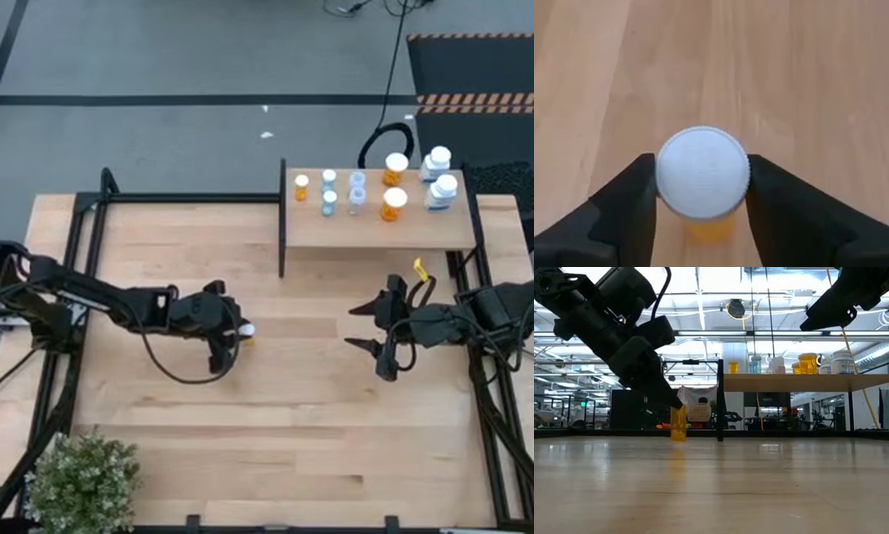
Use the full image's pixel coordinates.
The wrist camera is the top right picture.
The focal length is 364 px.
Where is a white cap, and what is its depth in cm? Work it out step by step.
Pixel: (703, 173)
Opposite edges: (702, 126), (702, 220)
Size in pixels = 220 - 126 = 94 px
True size ≈ 2.6 cm
Distance = focal length × true size / size in pixels = 364 × 2.6 / 94 = 10.1 cm
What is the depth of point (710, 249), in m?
0.151
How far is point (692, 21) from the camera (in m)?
0.209
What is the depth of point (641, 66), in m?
0.196
